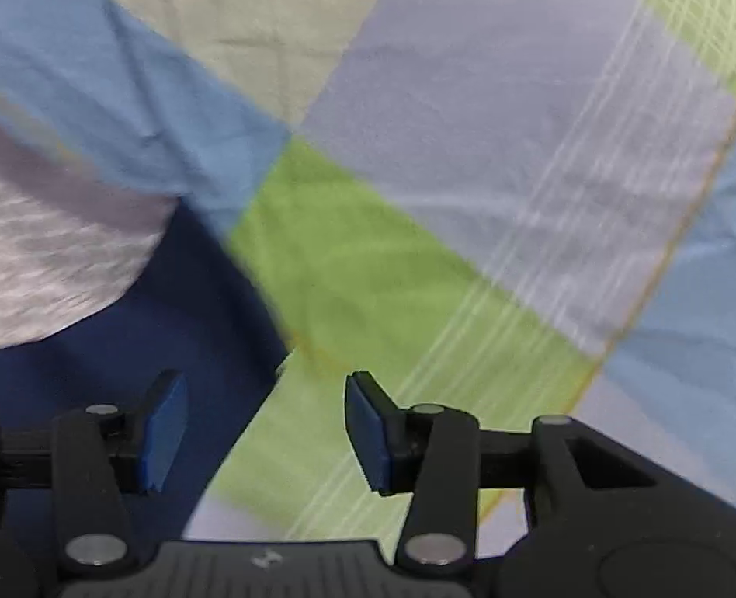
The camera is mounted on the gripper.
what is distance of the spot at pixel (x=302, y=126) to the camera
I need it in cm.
21.2 cm
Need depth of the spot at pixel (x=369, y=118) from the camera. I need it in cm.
21.5 cm
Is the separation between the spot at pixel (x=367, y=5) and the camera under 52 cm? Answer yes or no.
yes
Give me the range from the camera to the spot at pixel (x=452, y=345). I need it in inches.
8.5 in
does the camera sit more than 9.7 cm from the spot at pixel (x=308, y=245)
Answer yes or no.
yes
